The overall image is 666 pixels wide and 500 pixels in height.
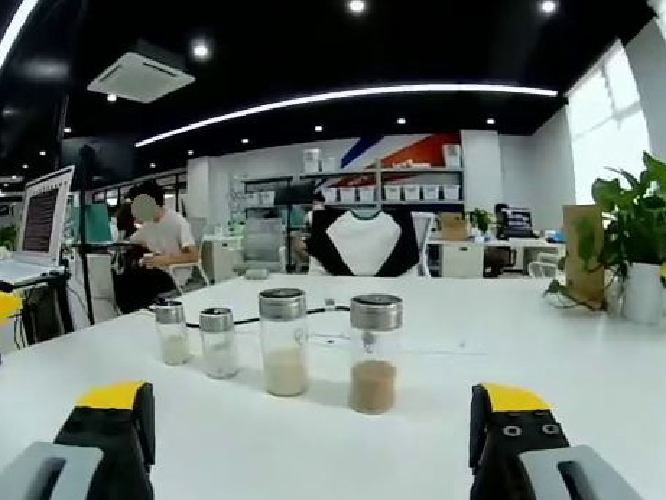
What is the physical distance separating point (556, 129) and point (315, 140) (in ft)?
13.49

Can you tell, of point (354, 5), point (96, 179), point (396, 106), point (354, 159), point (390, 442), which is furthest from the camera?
point (354, 159)

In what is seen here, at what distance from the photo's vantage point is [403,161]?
16.326ft

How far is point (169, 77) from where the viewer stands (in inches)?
93.25

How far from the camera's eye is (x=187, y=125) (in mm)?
3933

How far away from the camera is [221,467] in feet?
0.64

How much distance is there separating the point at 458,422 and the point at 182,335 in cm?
36.7

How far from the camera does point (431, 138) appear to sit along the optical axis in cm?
480.5

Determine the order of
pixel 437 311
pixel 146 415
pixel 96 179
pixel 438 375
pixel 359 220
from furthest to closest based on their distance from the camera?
pixel 96 179 > pixel 359 220 > pixel 437 311 > pixel 438 375 > pixel 146 415

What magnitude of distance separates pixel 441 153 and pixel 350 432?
5181 millimetres

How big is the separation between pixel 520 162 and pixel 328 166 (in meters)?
3.40

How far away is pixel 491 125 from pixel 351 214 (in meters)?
4.39

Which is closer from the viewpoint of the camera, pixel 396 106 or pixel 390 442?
pixel 390 442

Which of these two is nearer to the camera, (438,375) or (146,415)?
(146,415)

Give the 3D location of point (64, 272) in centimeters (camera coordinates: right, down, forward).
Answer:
(-60.7, 5.1, 49.3)

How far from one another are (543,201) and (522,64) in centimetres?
219.1

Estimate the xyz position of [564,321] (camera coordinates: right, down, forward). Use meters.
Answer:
(0.479, 0.144, 0.484)

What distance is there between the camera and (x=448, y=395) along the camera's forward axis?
308mm

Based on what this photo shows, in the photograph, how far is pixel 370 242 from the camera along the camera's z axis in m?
1.27

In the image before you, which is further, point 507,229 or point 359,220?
point 507,229

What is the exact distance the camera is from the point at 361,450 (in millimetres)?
228

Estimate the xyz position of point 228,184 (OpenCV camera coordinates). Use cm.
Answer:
(-205.5, -131.6, 573.4)

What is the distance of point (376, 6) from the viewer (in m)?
2.03
